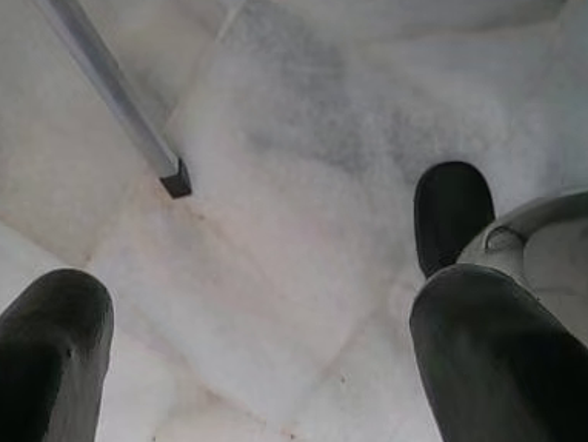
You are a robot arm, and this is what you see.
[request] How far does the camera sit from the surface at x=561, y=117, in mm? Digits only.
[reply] 570
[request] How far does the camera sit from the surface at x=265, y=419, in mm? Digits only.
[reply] 597
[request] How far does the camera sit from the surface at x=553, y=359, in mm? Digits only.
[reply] 73
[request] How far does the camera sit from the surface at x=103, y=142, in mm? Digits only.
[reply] 586
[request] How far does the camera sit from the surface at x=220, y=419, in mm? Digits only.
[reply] 600
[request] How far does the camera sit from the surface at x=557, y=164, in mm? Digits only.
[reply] 572
